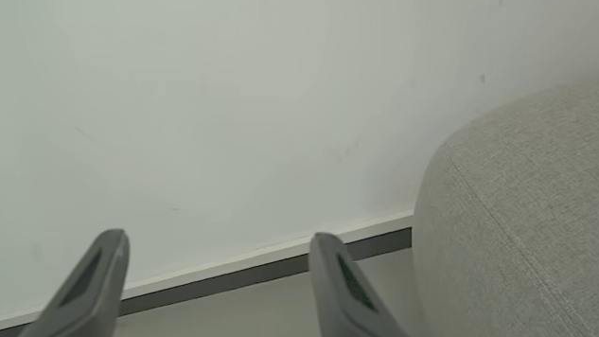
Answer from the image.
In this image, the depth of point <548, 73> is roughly 686 millimetres.
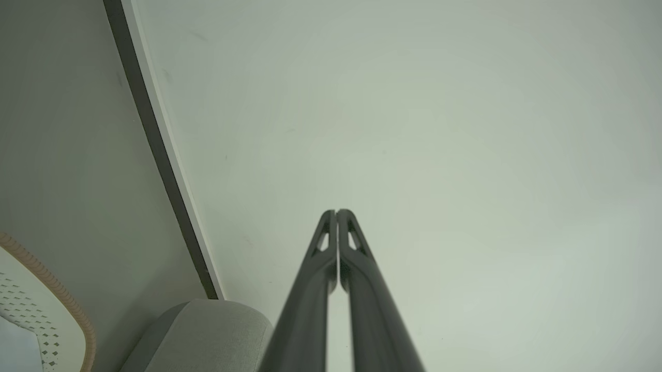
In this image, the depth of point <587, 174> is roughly 651 millimetres.
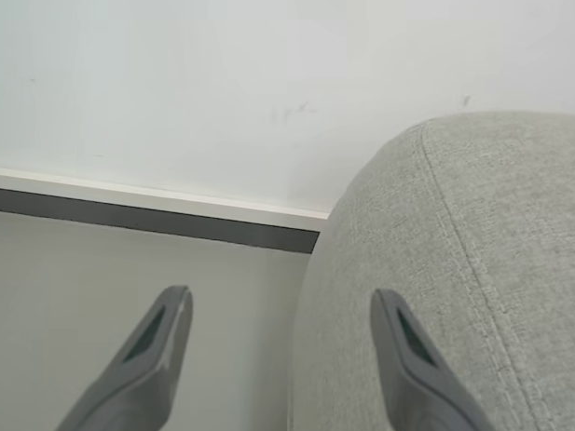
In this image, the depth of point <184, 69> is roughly 525 millimetres.
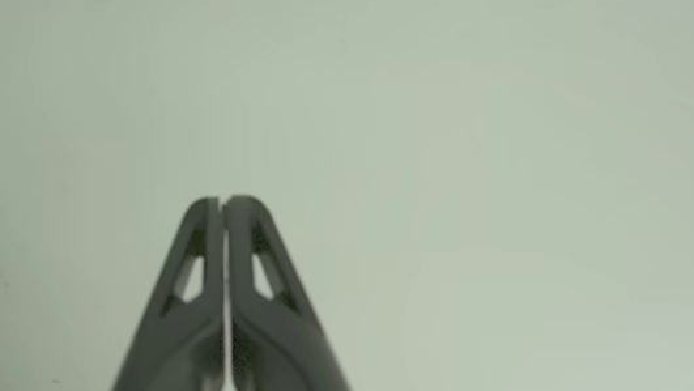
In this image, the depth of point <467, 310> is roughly 875 millimetres.
